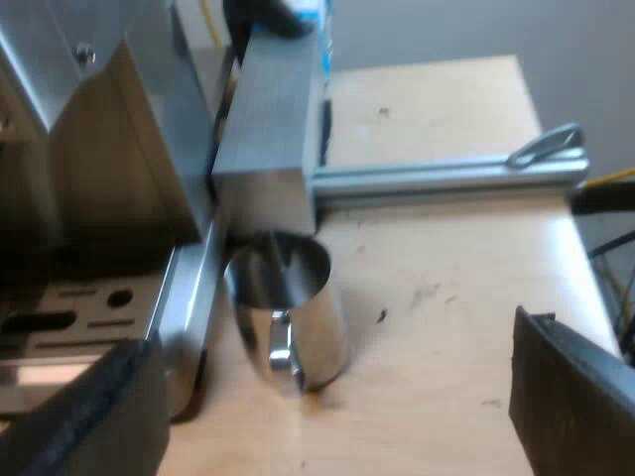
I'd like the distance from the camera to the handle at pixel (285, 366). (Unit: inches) 14.0 inches
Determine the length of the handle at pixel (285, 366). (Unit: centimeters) 4.3 centimeters
